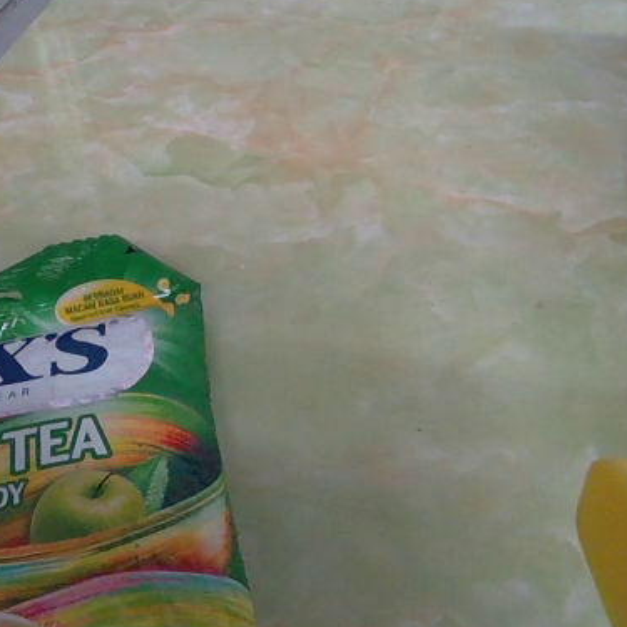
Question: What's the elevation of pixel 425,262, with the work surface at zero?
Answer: 0.0 centimetres

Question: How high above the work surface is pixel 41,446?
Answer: 2.6 centimetres

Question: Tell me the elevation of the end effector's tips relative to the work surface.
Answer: 7.7 centimetres

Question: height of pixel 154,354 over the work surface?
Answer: 2.1 centimetres

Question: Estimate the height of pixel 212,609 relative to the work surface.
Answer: 1.9 centimetres

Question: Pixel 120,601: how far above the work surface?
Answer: 2.5 centimetres

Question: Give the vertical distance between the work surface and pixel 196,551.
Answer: 2.0 centimetres

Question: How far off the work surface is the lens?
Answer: 16.7 centimetres

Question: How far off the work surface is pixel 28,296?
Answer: 1.8 centimetres

